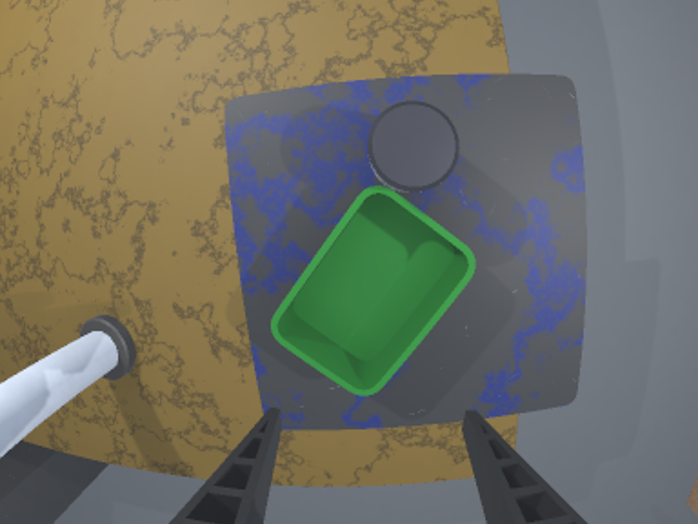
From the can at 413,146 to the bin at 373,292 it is 7.2 in.
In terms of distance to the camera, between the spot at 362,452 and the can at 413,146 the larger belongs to the spot at 362,452.
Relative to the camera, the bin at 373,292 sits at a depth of 17.0 in.
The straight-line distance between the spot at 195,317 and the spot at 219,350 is 1.9 in.
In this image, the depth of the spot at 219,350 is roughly 18.3 in.
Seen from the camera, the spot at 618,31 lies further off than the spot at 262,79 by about 23.6 in.
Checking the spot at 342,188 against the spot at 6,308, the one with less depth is the spot at 342,188.
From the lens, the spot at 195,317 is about 18.1 in away.
